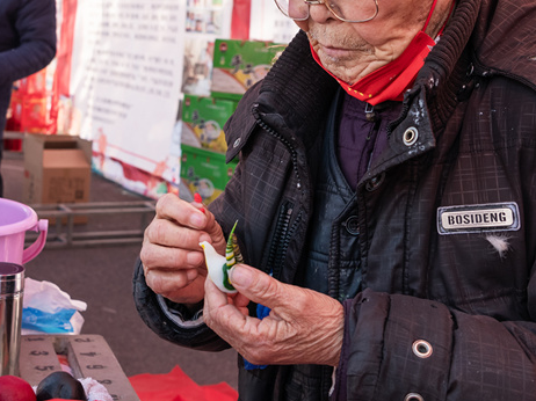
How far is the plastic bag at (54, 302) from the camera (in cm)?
181.2
